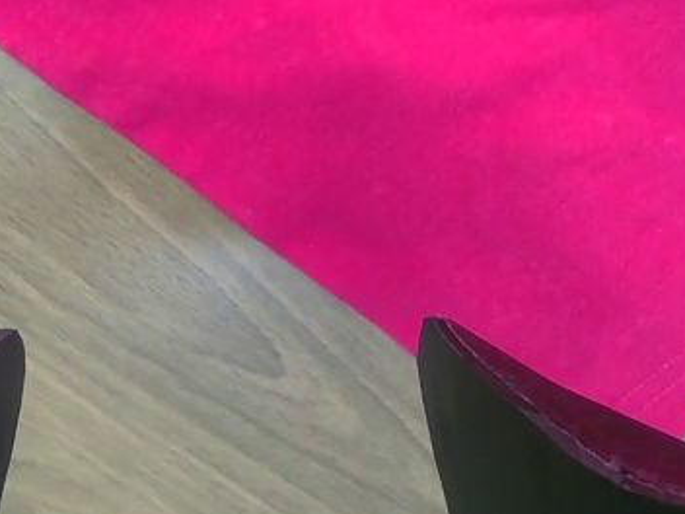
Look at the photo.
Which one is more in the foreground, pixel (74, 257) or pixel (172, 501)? Pixel (74, 257)
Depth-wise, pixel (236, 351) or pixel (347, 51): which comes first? Pixel (347, 51)
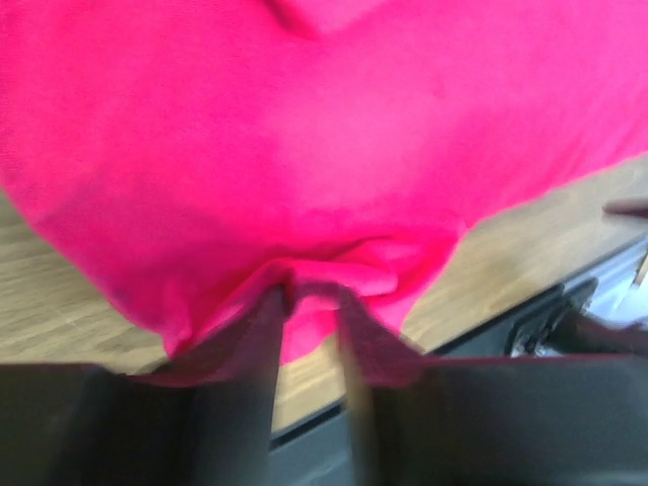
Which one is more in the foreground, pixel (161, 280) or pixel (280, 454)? Pixel (161, 280)
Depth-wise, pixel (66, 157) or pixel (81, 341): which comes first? Pixel (66, 157)
